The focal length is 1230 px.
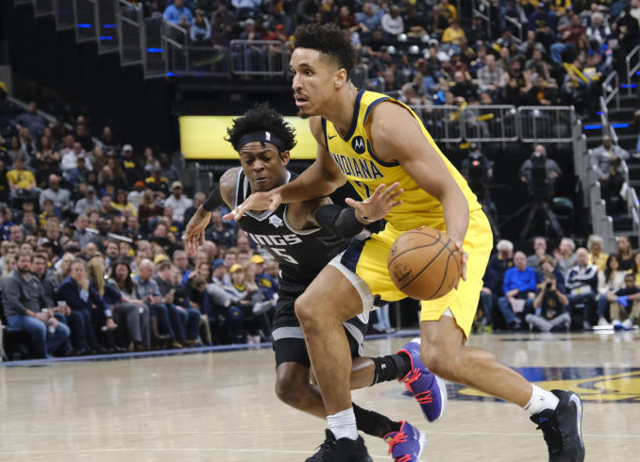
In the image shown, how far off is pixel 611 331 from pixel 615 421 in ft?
31.5

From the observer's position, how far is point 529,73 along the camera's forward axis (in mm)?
21490

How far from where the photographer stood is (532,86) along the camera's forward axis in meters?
21.0

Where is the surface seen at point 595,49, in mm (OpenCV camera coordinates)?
(5040, -3328, 22470)

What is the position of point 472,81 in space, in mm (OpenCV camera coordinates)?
(2653, -2604, 21379)

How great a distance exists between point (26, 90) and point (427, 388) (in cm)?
1930

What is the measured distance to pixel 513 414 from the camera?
668 centimetres

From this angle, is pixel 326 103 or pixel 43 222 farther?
pixel 43 222

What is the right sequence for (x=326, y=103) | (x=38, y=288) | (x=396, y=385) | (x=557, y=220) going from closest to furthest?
(x=326, y=103) → (x=396, y=385) → (x=38, y=288) → (x=557, y=220)

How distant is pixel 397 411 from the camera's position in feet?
23.2

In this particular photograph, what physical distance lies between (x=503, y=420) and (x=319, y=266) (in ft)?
5.15

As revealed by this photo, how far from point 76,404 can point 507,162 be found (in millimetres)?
13055

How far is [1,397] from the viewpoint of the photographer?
8.84 metres

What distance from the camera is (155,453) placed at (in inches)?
221

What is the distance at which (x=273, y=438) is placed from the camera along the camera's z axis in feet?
19.8

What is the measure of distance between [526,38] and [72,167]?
9967mm

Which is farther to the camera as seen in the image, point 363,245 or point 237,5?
point 237,5

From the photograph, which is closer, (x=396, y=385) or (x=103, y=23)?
(x=396, y=385)

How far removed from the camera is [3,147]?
1825 cm

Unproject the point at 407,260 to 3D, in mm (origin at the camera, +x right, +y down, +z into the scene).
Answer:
(300, 102, 4220)

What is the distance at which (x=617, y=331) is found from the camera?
15395 mm

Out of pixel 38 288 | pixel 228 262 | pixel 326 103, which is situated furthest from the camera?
pixel 228 262

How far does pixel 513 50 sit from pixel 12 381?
14.5m
